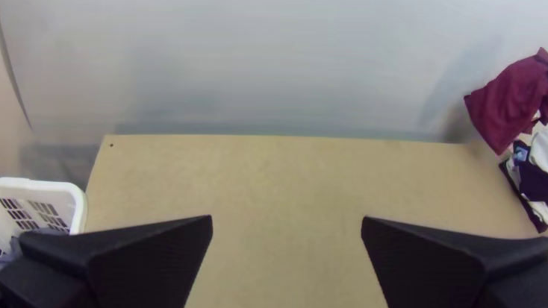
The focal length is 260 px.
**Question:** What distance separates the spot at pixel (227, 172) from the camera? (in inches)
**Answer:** 16.2in

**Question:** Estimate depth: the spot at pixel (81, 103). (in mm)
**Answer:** 492mm

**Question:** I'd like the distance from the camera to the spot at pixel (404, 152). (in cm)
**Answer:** 51.9cm

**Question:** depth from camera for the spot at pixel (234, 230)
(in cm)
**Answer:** 34.7cm

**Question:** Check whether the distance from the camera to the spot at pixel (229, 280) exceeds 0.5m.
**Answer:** no

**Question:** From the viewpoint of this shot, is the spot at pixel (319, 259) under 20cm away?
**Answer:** no

